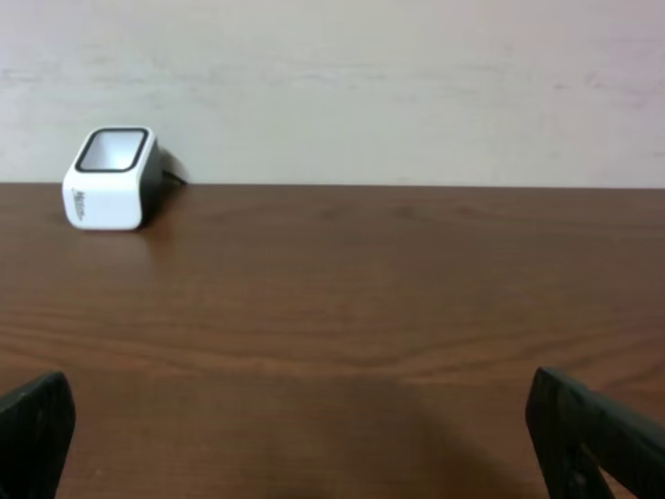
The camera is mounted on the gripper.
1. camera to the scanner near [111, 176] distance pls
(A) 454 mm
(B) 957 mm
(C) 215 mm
(A)
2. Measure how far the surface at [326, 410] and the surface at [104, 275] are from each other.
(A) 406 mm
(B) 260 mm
(B)
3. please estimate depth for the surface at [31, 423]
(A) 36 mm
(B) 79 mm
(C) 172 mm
(B)
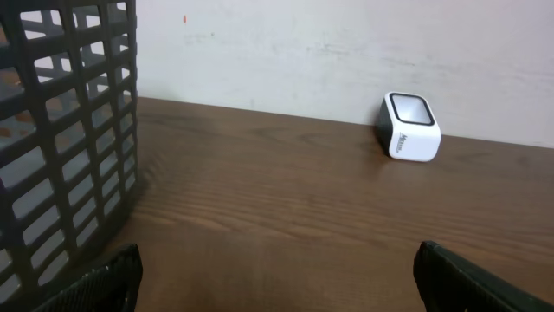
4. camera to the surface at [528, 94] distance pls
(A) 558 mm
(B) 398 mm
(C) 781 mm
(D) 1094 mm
(A)
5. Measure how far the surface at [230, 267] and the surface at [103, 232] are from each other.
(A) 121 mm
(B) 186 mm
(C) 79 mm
(A)
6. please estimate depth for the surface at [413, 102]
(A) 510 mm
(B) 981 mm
(A)
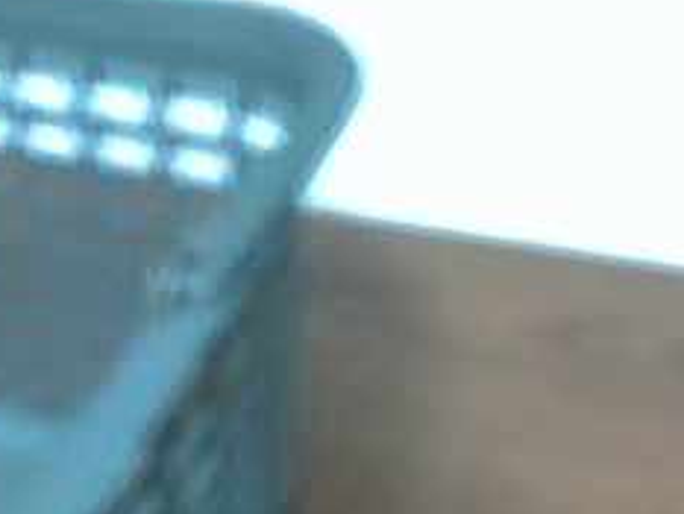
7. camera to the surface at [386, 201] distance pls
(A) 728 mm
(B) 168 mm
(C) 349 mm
(A)
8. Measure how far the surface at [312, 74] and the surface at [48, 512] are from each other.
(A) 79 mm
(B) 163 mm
(B)
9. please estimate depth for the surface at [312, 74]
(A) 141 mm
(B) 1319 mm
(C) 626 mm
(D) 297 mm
(D)
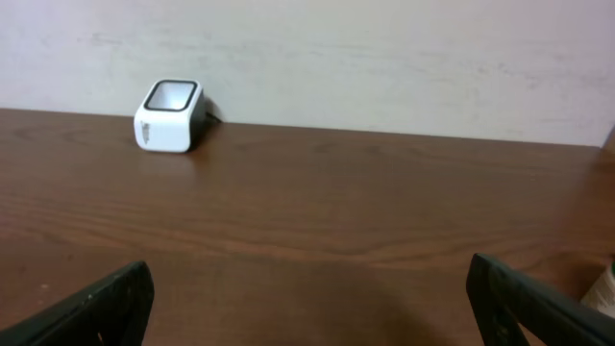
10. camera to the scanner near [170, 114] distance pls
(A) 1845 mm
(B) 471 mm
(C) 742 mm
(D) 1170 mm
(B)
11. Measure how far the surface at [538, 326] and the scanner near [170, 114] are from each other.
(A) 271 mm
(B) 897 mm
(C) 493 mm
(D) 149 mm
(C)
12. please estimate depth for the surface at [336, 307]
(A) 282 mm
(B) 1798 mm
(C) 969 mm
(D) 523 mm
(A)
